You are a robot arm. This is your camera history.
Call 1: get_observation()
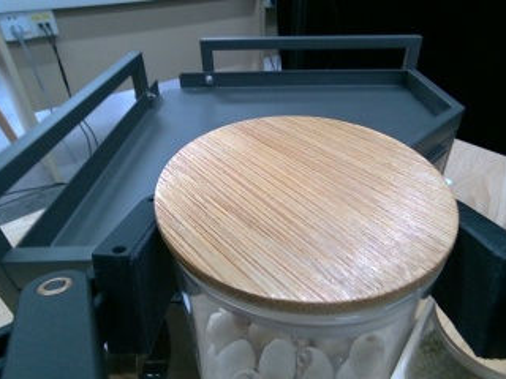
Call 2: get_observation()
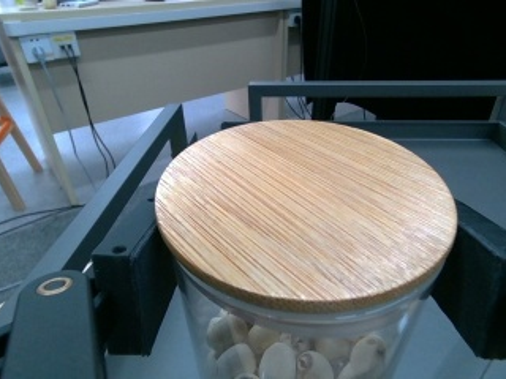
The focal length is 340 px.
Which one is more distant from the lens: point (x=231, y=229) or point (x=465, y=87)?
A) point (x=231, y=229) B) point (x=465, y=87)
B
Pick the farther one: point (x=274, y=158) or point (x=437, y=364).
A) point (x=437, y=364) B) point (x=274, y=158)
A
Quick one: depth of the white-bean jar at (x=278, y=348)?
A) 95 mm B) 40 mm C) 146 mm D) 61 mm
D
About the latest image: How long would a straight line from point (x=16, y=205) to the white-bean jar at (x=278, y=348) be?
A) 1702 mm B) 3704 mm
A
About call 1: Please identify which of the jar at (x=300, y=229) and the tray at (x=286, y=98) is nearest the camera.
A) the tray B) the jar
B
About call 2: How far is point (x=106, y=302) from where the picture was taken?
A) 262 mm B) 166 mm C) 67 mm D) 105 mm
C
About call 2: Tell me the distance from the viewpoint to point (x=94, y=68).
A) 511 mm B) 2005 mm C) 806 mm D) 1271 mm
D
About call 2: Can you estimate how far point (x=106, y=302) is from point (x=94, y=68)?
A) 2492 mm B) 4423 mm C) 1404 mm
C
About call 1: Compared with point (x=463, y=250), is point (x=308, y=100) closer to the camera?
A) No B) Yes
A
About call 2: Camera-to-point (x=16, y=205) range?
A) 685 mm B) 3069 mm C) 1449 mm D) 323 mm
C
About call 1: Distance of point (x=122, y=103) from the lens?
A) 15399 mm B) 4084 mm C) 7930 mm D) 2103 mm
D
